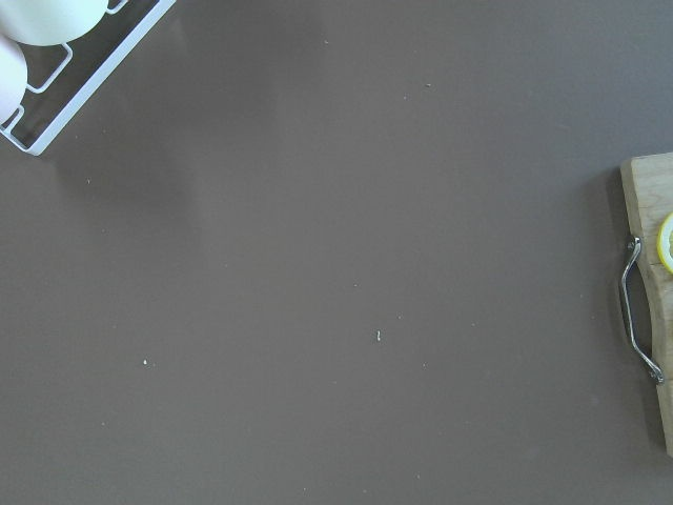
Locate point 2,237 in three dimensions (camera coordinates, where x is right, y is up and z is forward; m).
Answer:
(-0.272, 0.015, 0.396)

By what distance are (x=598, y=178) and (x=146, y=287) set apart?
1.232ft

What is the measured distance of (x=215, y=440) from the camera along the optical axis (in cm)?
38.8

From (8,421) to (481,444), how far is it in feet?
1.238

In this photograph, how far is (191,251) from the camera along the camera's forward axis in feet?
1.294

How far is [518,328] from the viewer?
0.391 meters

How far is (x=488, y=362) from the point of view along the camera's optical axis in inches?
15.35

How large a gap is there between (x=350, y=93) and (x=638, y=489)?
15.43 inches

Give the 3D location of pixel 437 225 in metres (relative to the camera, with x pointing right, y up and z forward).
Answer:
(0.081, 0.024, 0.394)

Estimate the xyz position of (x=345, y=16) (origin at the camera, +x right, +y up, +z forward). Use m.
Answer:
(0.007, 0.196, 0.402)

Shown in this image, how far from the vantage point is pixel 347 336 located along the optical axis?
39.1 centimetres

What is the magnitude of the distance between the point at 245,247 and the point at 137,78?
6.52 inches

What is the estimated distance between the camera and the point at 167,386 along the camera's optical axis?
390 mm

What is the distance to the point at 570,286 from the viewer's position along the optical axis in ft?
1.286

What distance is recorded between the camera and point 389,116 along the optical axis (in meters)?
0.398

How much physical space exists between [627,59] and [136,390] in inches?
18.92

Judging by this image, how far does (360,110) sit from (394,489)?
11.97 inches

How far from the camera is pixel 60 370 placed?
39.1 cm
